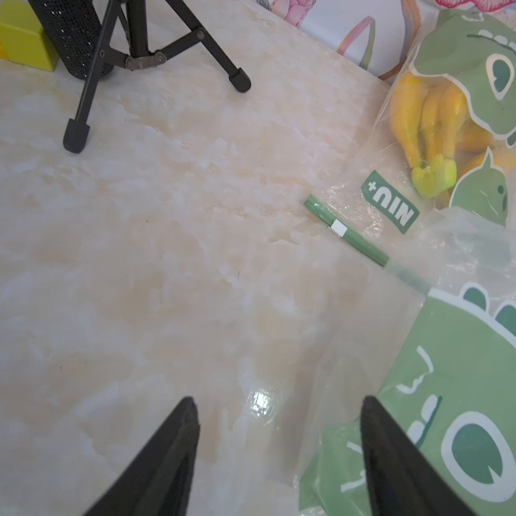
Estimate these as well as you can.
Figure out whether the printed green label at pixel (383, 196) lies left or right of the hand.
Answer:
right
From the fingertips, how far forward (along the gripper axis) is the printed green label at pixel (383, 196), in metres? Leave out the unit.
Answer:
0.20
